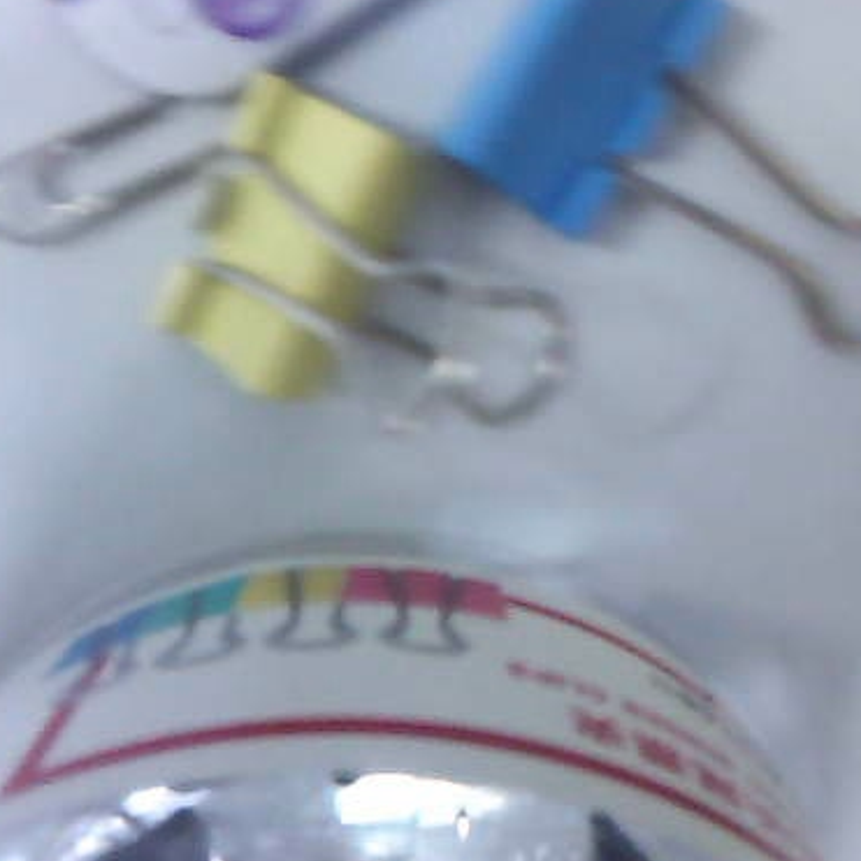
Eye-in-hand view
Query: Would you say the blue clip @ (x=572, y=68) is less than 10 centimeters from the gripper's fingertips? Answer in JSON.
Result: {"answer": true}
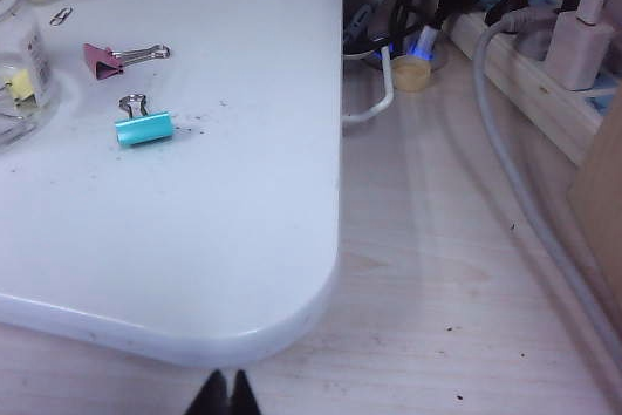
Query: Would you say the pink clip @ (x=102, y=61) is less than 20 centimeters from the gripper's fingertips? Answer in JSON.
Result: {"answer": false}
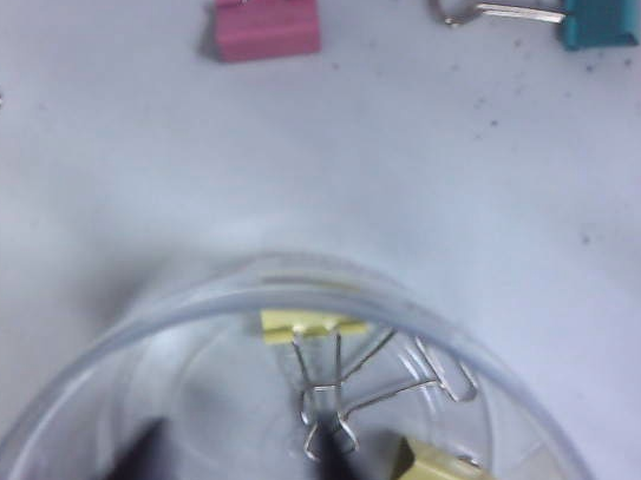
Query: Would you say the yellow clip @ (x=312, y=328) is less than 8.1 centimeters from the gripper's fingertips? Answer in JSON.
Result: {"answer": true}
